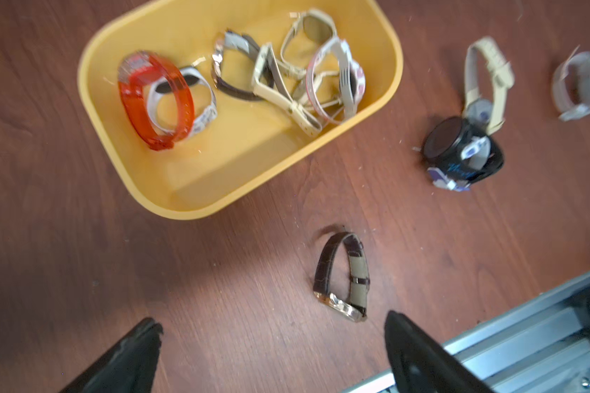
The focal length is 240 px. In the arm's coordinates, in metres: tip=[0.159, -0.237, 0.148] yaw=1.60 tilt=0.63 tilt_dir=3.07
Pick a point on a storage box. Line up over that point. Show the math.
Storage box: pixel (185, 181)
Going straight down, the gripper lands at: (266, 264)
Error right in the image ≈ -0.081 m
Error up in the image ≈ 0.076 m
Image right, in the arm's axes = (cos(yaw), sin(yaw)) = (cos(1.60), sin(1.60)) = (-0.029, 1.000)
Image up, in the arm's axes = (-sin(yaw), cos(yaw)) = (-1.000, -0.029)
Move = error right · image right + error up · image up = -0.081 · (-0.029, 1.000) + 0.076 · (-1.000, -0.029) = (-0.074, -0.083) m
Target = tip + move = (0.159, -0.237) + (-0.074, -0.083) = (0.085, -0.320) m
Distance to move = √((-0.074)² + (-0.083)²) = 0.111 m
Lined up before the move (within 0.02 m)? 0.111 ≥ 0.02, so no
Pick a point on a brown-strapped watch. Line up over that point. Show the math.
Brown-strapped watch: pixel (362, 279)
Going straight down, the gripper lands at: (266, 264)
Error right in the image ≈ 0.090 m
Error up in the image ≈ -0.013 m
Image right, in the arm's axes = (cos(yaw), sin(yaw)) = (cos(1.60), sin(1.60)) = (-0.029, 1.000)
Image up, in the arm's axes = (-sin(yaw), cos(yaw)) = (-1.000, -0.029)
Move = error right · image right + error up · image up = 0.090 · (-0.029, 1.000) + (-0.013) · (-1.000, -0.029) = (0.010, 0.090) m
Target = tip + move = (0.159, -0.237) + (0.010, 0.090) = (0.169, -0.147) m
Distance to move = √(0.010² + 0.090²) = 0.091 m
Lined up before the move (within 0.02 m)? 0.091 ≥ 0.02, so no
